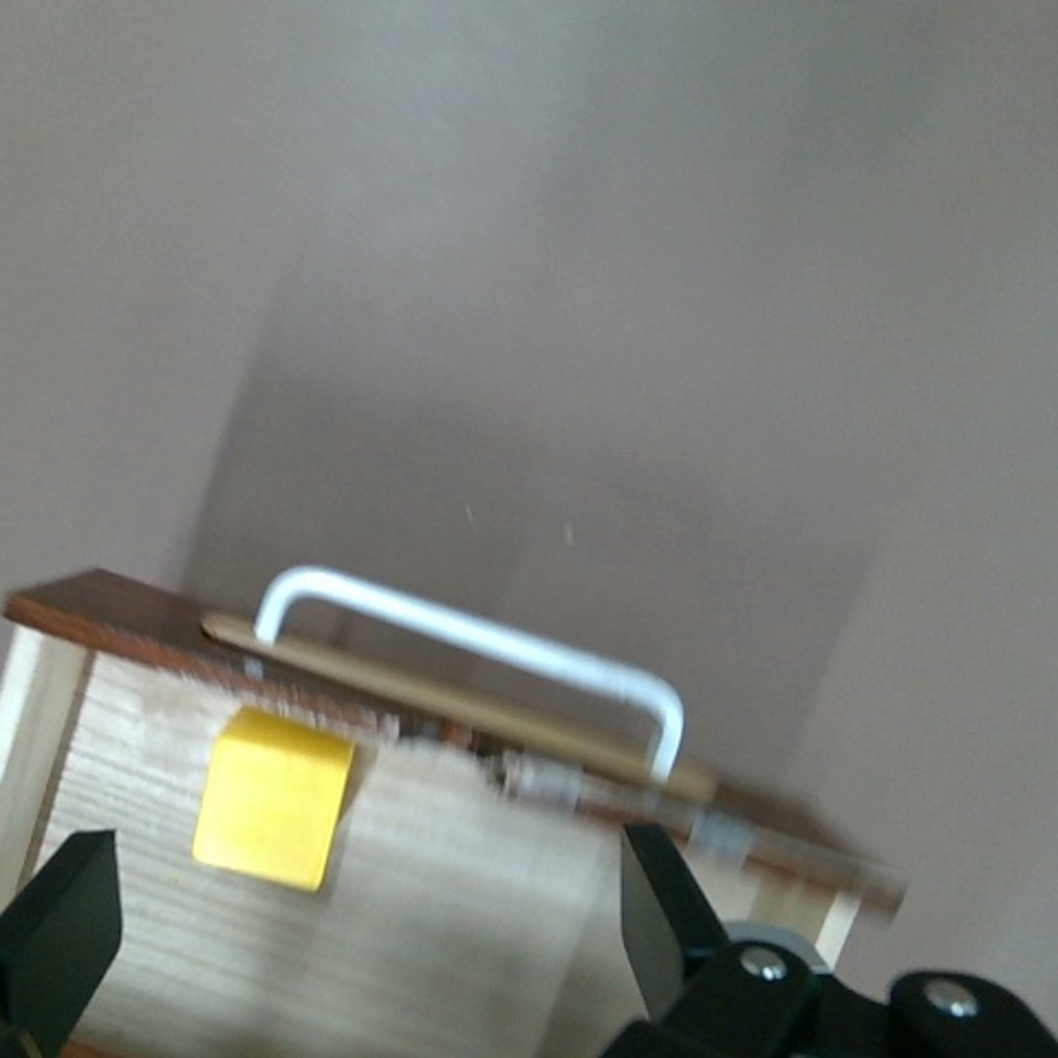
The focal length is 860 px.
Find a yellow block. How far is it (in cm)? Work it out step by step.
Position in the image: (272, 803)
Edge pixels: (207, 780), (337, 814)
Apparent size = sqrt((337 - 207)^2 + (814 - 780)^2) = 134 px
Physical size: about 4.9 cm
Depth = focal length * physical size / apparent size = 860 * 4.9 / 134 = 31.4 cm
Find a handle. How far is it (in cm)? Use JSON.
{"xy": [549, 660], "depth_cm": 32.3}
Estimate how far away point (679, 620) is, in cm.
47.1
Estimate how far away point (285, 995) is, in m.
0.38
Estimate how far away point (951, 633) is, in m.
0.47
